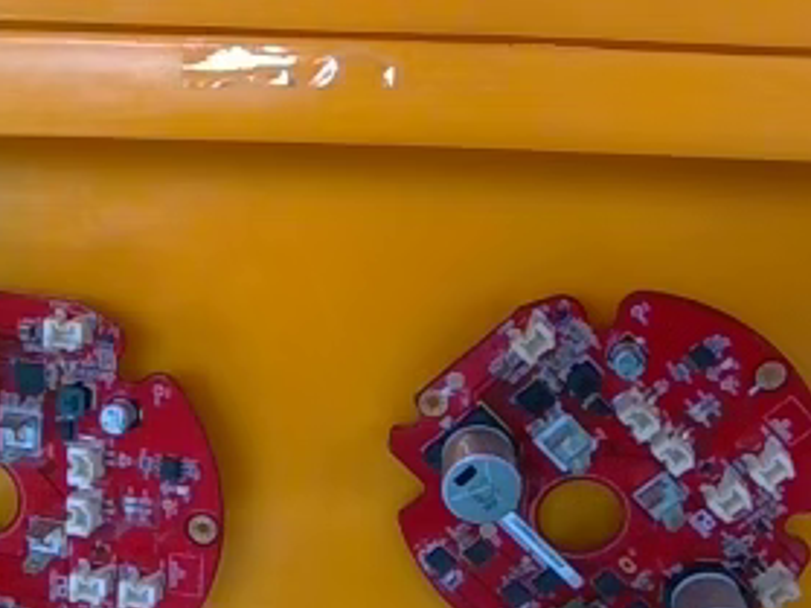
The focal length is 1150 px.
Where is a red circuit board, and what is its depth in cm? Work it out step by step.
Location: (707, 388)
Edges: (421, 567), (804, 383)
Size in the image = √((804 - 421)² + (567 - 383)²) = 425 px
Physical size ≈ 9.1 cm
Depth = focal length × physical size / size in the image = 1150 × 9.1 / 425 = 24.6 cm
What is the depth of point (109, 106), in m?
0.17
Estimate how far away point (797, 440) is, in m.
0.24
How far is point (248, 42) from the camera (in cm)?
16.5
